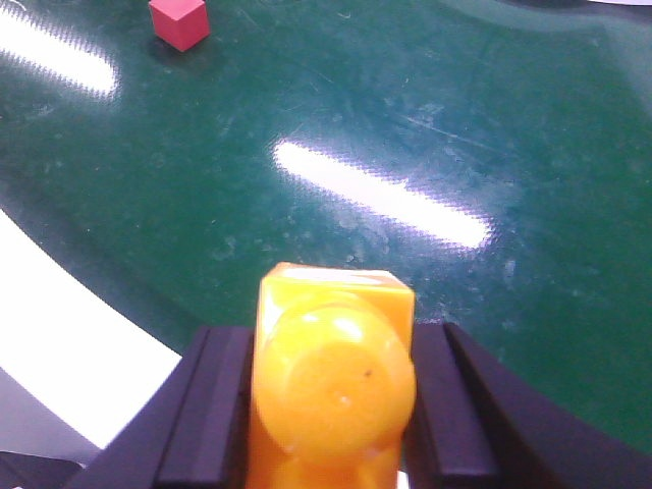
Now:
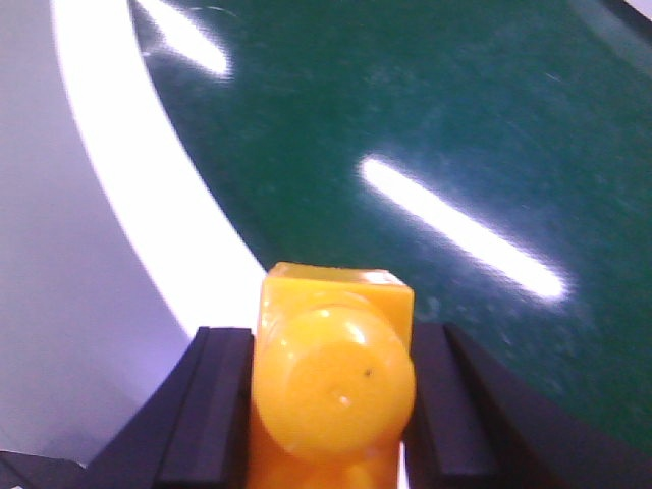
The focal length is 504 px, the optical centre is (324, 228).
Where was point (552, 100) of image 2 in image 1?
[351, 37]
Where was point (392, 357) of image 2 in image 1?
moved
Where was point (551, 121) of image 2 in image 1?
[351, 57]
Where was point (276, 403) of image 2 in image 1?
moved
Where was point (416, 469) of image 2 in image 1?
on the gripper
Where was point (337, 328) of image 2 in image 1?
moved
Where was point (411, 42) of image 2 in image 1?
[211, 0]
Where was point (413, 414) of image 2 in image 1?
on the gripper
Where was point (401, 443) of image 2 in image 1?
moved
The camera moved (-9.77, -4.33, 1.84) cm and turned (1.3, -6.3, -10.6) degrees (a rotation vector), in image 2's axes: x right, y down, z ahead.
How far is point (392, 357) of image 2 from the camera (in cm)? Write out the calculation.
In image 1: it moved, so can't triangulate
Estimated depth ≈ 8.9 cm
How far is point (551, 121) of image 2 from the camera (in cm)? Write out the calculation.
In image 1: (351, 57)
Lens distortion: small
Corrected for the turn = (351, 57) rotated by (-1.3, 6.3, 10.6) degrees = (437, 80)
Parallax in x = 437 − 551 = -114 px
Pixels from centre = 437 − 324 = 113 px
Depth = (focal length × move right − pixels from centre × move ahead) ÷ parallax = (504 × (-9.77) − 113 × 1.84) ÷ (-114) = (-4924.08 − 207.92) ÷ (-114) = -5132 ÷ (-114) = 45.0 cm
